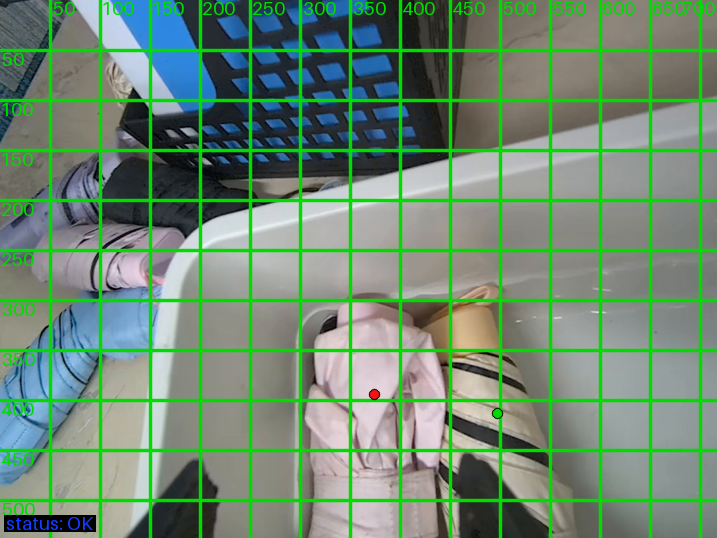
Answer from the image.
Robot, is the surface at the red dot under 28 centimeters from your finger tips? Yes
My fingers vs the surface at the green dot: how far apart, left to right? Measured sideways from the fingers, the position of the surface at the green dot is 7.9 centimeters right.
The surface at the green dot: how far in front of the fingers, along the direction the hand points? The surface at the green dot lies ahead of the gripper tips, along the gripper axis, by 9.2 centimeters.
